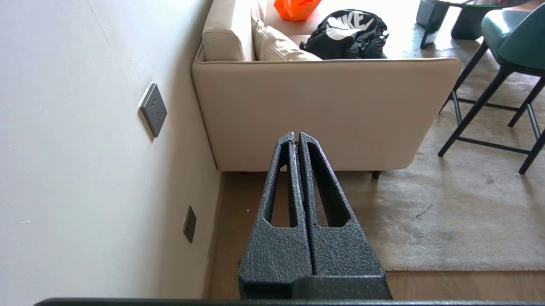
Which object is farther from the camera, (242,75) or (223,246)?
(223,246)

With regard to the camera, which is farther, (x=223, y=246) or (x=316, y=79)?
(x=223, y=246)

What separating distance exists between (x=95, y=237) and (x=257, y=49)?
2.906 ft

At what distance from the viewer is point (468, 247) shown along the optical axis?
1.122 metres

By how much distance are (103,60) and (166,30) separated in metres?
0.287

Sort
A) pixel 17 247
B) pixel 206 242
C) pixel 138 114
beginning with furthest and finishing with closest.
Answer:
pixel 206 242 > pixel 138 114 > pixel 17 247

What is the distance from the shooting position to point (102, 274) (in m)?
0.409

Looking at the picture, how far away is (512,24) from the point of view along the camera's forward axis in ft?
3.578

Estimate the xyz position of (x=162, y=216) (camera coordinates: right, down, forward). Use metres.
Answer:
(-0.248, 0.129, 0.627)

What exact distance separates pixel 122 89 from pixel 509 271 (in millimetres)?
1425

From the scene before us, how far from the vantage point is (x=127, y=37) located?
48.3cm

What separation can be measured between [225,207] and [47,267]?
0.967 m

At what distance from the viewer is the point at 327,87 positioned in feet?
2.883

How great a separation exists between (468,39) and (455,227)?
6.188 feet

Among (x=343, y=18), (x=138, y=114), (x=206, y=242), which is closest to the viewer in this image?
(x=138, y=114)

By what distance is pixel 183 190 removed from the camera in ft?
2.543

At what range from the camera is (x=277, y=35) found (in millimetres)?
1067

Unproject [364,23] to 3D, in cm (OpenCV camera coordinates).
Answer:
(44.1, -65.4, 132.3)

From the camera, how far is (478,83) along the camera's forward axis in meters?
1.827

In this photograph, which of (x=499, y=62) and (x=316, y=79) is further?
(x=499, y=62)

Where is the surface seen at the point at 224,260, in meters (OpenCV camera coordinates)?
(-0.192, 0.407, 1.115)

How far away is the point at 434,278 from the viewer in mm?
1058

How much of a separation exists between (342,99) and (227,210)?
2.305 ft
